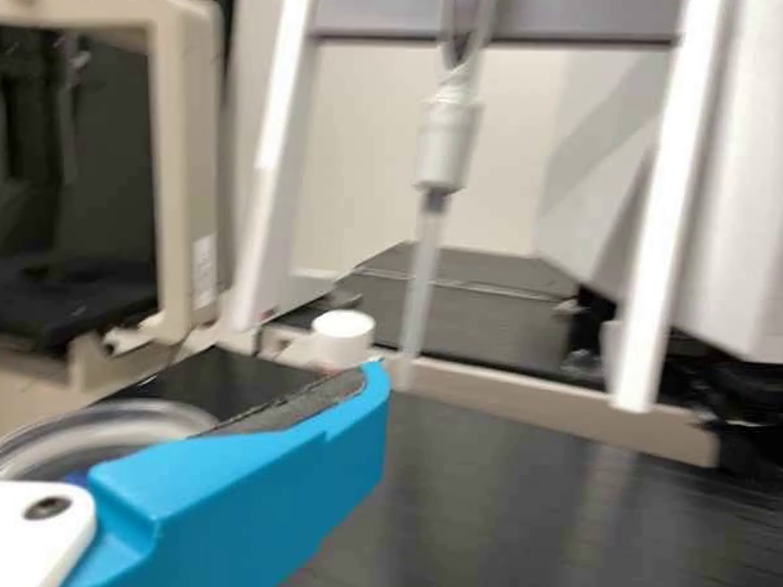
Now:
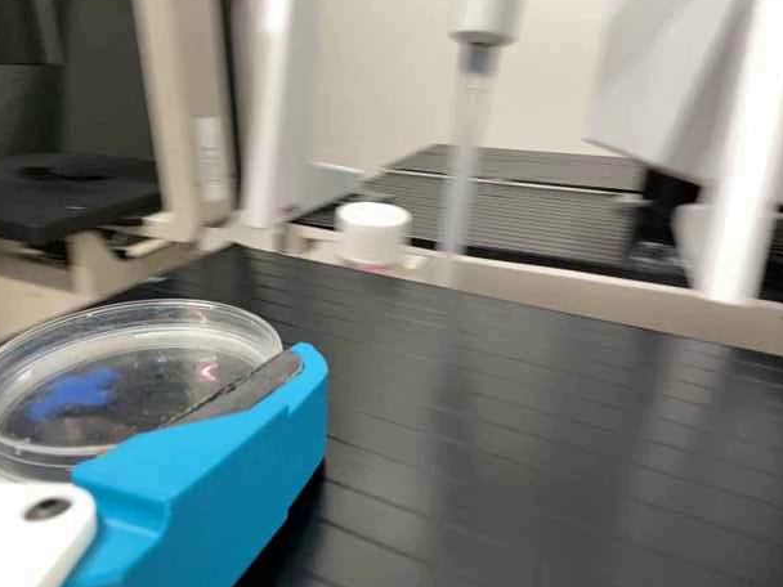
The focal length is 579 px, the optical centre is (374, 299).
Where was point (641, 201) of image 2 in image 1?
[578, 308]
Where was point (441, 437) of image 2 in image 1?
[402, 531]
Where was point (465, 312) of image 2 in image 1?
[423, 416]
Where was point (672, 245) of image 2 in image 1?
[597, 354]
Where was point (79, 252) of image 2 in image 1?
[76, 352]
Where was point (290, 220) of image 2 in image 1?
[268, 322]
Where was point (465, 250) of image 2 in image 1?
[422, 355]
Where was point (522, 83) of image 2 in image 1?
[476, 189]
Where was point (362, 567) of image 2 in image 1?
out of view
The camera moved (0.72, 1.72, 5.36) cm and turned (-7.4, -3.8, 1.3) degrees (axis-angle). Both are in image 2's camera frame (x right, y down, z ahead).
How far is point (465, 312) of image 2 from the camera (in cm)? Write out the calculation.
Same point in image 1: (423, 416)
Lens distortion: small
Without the rotation = (423, 416) rotated by (7.4, 3.8, -1.3) degrees = (463, 339)
Shift in y = 339 − 312 = 27 px
Pixels from centre = 339 − 299 = 40 px
Depth = (focal length × move down − pixels from centre × move ahead) ÷ shift = (579 × 1.72 − 40 × 5.36) ÷ 27 = (995.88 − 214.4) ÷ 27 = 781.48 ÷ 27 = 28.9 cm
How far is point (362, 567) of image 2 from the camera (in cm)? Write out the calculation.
Same point in image 1: out of view, so can't triangulate
Depth by eye ≈ 14.9 cm
